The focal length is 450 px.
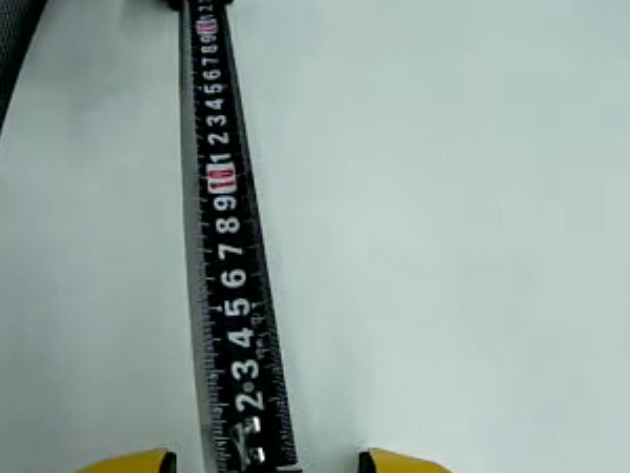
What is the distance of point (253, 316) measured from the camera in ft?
0.464

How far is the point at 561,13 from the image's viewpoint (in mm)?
254

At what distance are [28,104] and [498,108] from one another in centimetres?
23.8

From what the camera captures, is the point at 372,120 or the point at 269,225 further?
the point at 372,120

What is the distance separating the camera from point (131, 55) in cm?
20.2

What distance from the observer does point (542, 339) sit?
15.3 cm

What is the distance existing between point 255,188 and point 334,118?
50 millimetres

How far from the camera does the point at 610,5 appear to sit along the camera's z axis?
27.7 centimetres

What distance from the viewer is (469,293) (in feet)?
0.522

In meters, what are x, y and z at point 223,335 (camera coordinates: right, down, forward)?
(-0.029, 0.032, 0.138)

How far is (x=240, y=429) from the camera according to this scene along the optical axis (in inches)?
4.78

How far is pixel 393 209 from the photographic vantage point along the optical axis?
172 millimetres

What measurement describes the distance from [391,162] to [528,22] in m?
0.164

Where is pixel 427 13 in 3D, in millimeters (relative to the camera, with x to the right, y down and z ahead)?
(68, -129, 231)

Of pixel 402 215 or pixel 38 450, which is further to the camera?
pixel 402 215

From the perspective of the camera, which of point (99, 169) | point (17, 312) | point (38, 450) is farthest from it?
point (99, 169)

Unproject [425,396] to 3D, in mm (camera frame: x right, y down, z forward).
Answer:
(38, 54, 142)

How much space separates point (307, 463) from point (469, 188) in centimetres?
12.4

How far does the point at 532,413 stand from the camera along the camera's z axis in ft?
0.462

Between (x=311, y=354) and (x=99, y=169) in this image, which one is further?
(x=99, y=169)

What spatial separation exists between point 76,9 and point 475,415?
0.979ft

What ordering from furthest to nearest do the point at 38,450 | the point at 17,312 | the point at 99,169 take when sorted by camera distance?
the point at 99,169, the point at 17,312, the point at 38,450

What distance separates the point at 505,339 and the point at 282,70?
0.153 m
